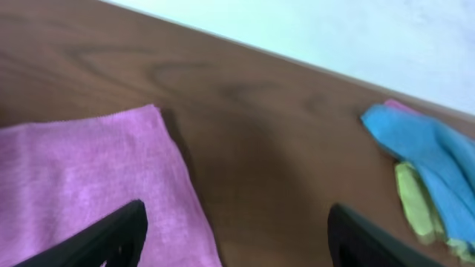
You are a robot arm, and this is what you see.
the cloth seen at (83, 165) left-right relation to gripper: left
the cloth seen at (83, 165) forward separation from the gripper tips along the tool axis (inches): 5.2
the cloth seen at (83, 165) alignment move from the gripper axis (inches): left: 6.1; down: 2.4
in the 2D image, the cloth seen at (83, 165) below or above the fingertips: above
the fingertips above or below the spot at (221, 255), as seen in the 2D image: above
